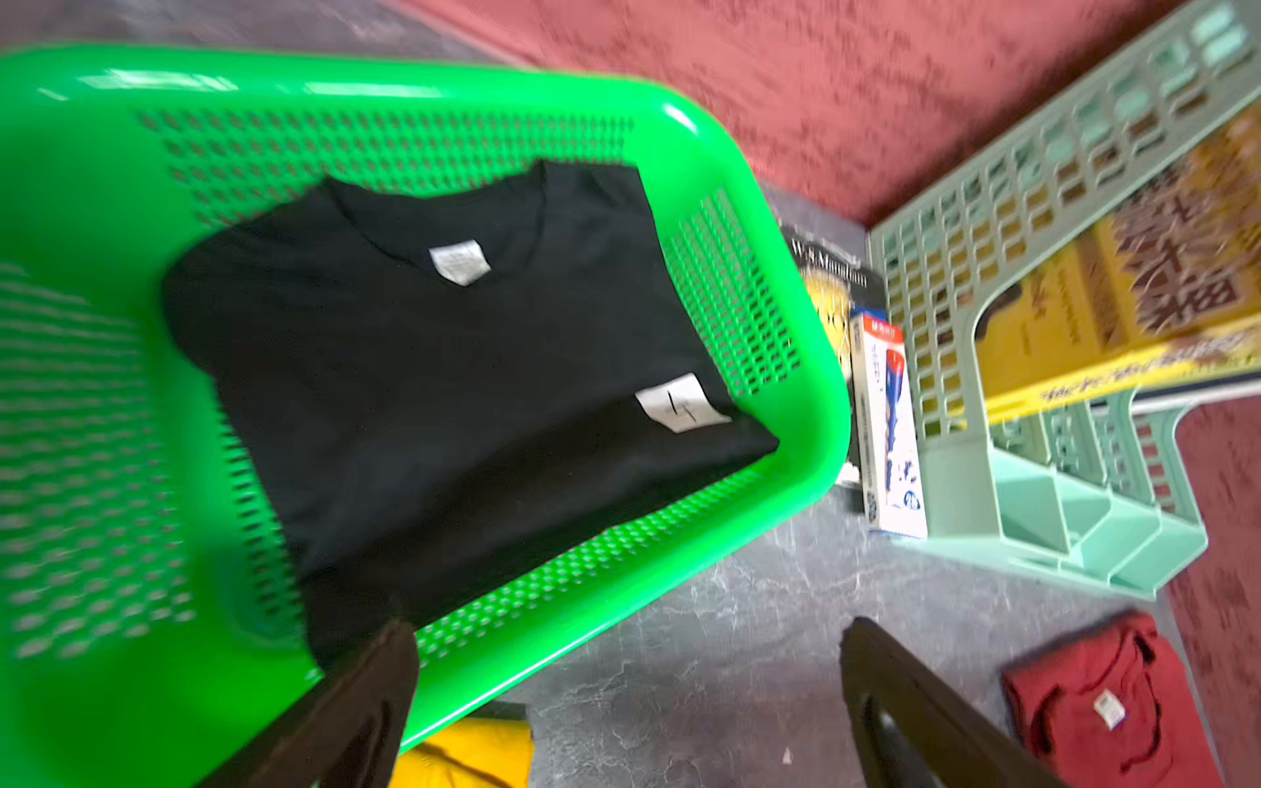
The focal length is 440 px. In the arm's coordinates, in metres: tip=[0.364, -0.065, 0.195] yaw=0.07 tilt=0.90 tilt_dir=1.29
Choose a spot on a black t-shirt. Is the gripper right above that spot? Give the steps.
Black t-shirt: at (453, 438)
Where the gripper would land: (527, 606)
Offset right in the image ≈ -0.035 m
Offset up in the image ≈ 0.078 m
Image right, in the arm's axes = (cos(yaw), sin(yaw)) = (cos(0.07), sin(0.07)) = (0.998, 0.070)
Image up, in the arm's axes = (-sin(yaw), cos(yaw)) = (-0.070, 0.998)
Move = offset right × image right + offset up × image up = -0.035 × (0.998, 0.070) + 0.078 × (-0.070, 0.998) = (-0.040, 0.075) m
Goal = tip + move = (0.364, -0.065) + (-0.040, 0.075) = (0.324, 0.010) m
Distance to move = √((-0.040)² + 0.075²) = 0.085 m
Lined up (within 0.02 m)? 0.085 ≥ 0.02, so no
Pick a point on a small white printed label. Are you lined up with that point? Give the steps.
Small white printed label: at (462, 264)
Where the gripper would land: (527, 606)
Offset right in the image ≈ -0.044 m
Offset up in the image ≈ 0.187 m
Image right, in the arm's axes = (cos(yaw), sin(yaw)) = (cos(0.07), sin(0.07)) = (0.998, 0.070)
Image up, in the arm's axes = (-sin(yaw), cos(yaw)) = (-0.070, 0.998)
Move = offset right × image right + offset up × image up = -0.044 × (0.998, 0.070) + 0.187 × (-0.070, 0.998) = (-0.057, 0.184) m
Goal = tip + move = (0.364, -0.065) + (-0.057, 0.184) = (0.307, 0.119) m
Distance to move = √((-0.057)² + 0.184²) = 0.193 m
Lined up (within 0.02 m)? 0.193 ≥ 0.02, so no
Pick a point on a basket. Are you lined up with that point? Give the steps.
Basket: at (155, 143)
Where the gripper would land: (527, 606)
Offset right in the image ≈ -0.170 m
Offset up in the image ≈ 0.173 m
Image right, in the arm's axes = (cos(yaw), sin(yaw)) = (cos(0.07), sin(0.07)) = (0.998, 0.070)
Image up, in the arm's axes = (-sin(yaw), cos(yaw)) = (-0.070, 0.998)
Move = offset right × image right + offset up × image up = -0.170 × (0.998, 0.070) + 0.173 × (-0.070, 0.998) = (-0.182, 0.161) m
Goal = tip + move = (0.364, -0.065) + (-0.182, 0.161) = (0.182, 0.096) m
Distance to move = √((-0.182)² + 0.161²) = 0.243 m
Lined up (within 0.02 m)? 0.243 ≥ 0.02, so no
